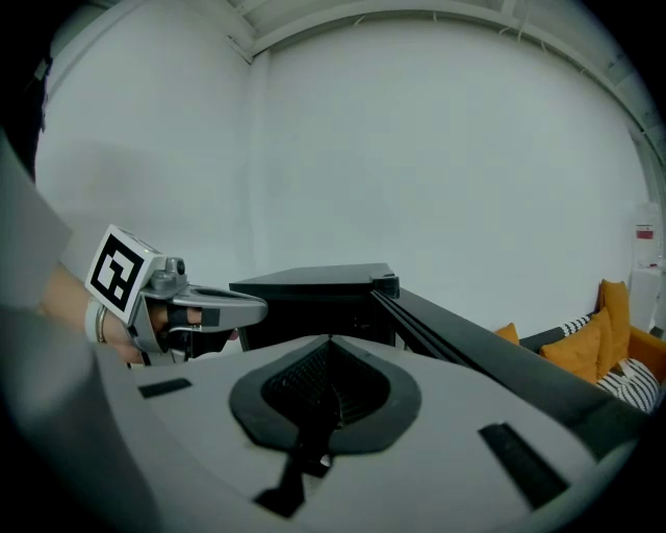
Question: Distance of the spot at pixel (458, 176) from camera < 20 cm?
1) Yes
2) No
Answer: 2)

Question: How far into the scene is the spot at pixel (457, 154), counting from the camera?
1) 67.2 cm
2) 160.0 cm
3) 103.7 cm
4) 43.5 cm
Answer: 4)

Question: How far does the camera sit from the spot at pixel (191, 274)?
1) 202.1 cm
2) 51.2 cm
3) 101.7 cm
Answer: 2)

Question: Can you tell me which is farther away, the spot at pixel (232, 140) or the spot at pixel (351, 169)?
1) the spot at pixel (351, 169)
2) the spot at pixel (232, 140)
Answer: 2)

